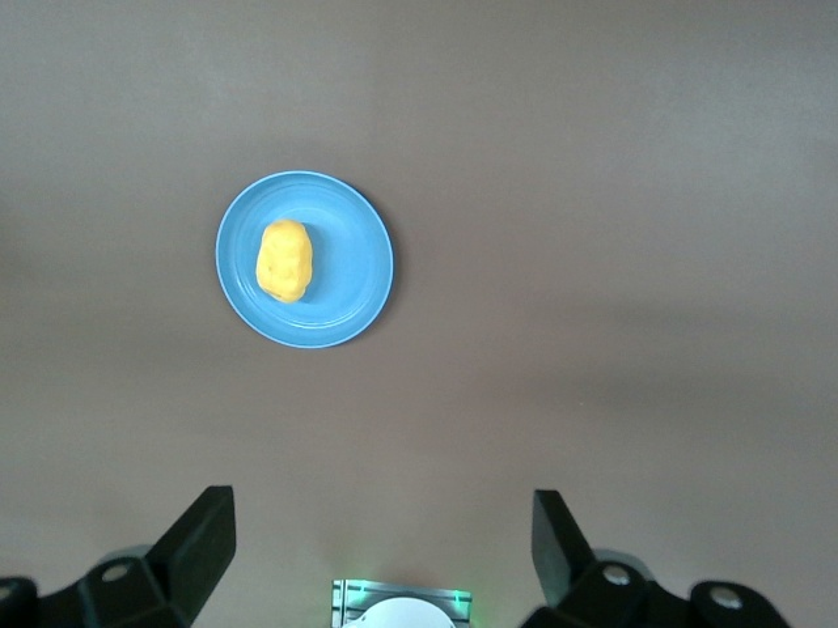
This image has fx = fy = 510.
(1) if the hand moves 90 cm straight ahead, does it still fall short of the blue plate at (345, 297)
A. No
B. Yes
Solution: A.
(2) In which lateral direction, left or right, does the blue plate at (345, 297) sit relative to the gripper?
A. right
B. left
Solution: B.
